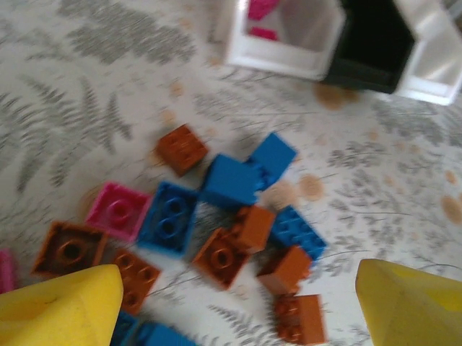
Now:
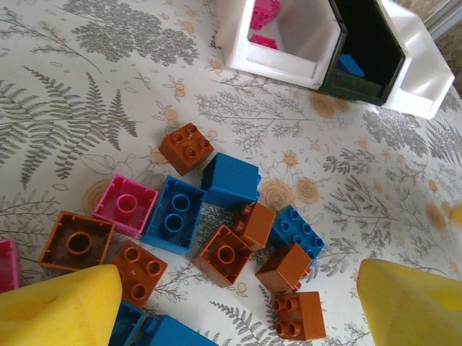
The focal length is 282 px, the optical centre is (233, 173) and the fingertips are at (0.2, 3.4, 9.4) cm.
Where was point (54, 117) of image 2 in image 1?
[48, 125]
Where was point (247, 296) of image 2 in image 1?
[246, 299]
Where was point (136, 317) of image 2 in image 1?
[130, 324]
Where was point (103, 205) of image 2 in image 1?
[97, 212]
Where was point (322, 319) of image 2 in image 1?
[322, 323]
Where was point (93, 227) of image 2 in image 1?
[87, 234]
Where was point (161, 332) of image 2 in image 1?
[154, 339]
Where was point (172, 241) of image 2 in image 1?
[167, 245]
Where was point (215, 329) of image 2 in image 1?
[213, 333]
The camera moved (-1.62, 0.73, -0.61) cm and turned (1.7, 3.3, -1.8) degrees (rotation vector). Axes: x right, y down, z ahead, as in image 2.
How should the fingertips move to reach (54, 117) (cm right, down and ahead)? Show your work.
Match in image 1: (48, 125)
Lens distortion: small
Without the rotation = (48, 125) rotated by (-1.7, -3.3, 1.8) degrees = (26, 126)
Parallax in x = 26 - 54 = -28 px
Pixels from centre = 26 - 233 = -207 px
Depth = (focal length * move right - pixels from centre * move ahead) / parallax = (282 * (-1.62) - (-207) * (-0.61)) / (-28) = (-456.84 - 126.27) / (-28) = -583.11 / (-28) = 20.8 cm
Right of the camera ~ -13.4 cm
Down from the camera ~ -4.2 cm
Offset = (right, down, depth) - fingertips = (-13.4, -4.2, 20.8) - (0.2, 3.4, 9.4) = (-13.6, -7.6, 11.4) cm
Is that point where the fingertips would close? no
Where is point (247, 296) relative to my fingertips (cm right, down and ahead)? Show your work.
Match in image 1: (246, 299)
Lens distortion: small
Without the rotation = (246, 299) rotated by (-1.7, -3.3, 1.8) degrees = (226, 309)
Parallax in x = 226 - 247 = -21 px
Pixels from centre = 226 - 233 = -7 px
Depth = (focal length * move right - pixels from centre * move ahead) / parallax = (282 * (-1.62) - (-7) * (-0.61)) / (-21) = (-456.84 - 4.27) / (-21) = -461.11 / (-21) = 22.0 cm
Right of the camera = (x - centre x) * depth / focal length = (247 - 233) * 22.0 / 282 = 1.1 cm
Down from the camera = (y - centre y) * depth / focal length = (296 - 173) * 22.0 / 282 = 9.6 cm
Offset = (right, down, depth) - fingertips = (1.1, 9.6, 22.0) - (0.2, 3.4, 9.4) = (0.9, 6.2, 12.6) cm
Is that point where the fingertips would close? no
